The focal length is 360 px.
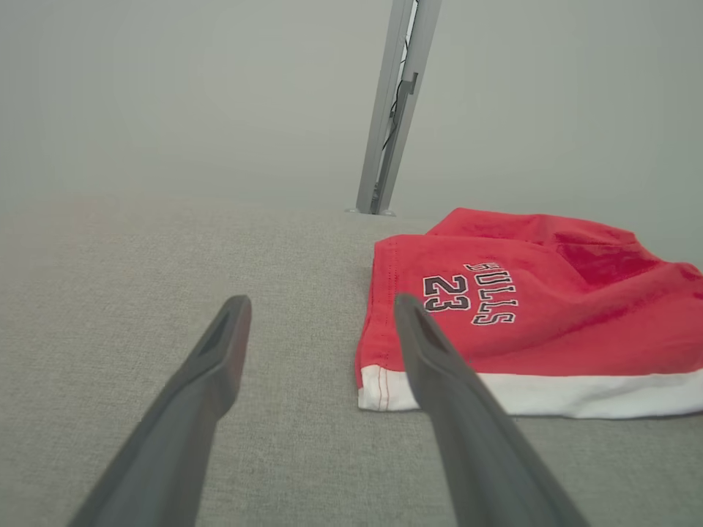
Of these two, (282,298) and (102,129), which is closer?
(282,298)

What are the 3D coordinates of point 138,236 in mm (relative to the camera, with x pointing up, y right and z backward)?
(26, -205, -333)

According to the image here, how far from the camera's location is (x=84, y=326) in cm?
23.0

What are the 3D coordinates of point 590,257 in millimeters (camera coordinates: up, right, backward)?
(5, 187, -294)

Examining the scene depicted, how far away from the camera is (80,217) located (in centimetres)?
34.9

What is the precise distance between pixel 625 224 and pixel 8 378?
3.198ft

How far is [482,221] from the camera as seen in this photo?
32.3cm

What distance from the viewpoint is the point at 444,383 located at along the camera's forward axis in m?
0.07

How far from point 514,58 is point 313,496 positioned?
67.5cm

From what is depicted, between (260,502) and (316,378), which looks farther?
(316,378)

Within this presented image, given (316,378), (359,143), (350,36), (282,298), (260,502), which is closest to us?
(260,502)

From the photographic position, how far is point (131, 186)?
2.212ft

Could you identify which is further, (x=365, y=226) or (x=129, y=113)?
(x=129, y=113)

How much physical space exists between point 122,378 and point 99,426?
3.1cm

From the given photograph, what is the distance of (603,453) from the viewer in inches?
8.59

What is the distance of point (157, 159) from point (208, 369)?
27.48 inches

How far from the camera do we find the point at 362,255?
0.35m

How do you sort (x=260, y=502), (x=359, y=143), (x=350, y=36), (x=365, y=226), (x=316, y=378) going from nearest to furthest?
(x=260, y=502), (x=316, y=378), (x=365, y=226), (x=350, y=36), (x=359, y=143)

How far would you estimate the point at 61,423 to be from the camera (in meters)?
0.18

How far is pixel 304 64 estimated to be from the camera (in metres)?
0.57

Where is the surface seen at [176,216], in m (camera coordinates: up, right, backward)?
(0.052, -0.191, -0.380)

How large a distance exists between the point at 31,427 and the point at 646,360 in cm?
37.1

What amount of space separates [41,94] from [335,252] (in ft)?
2.04
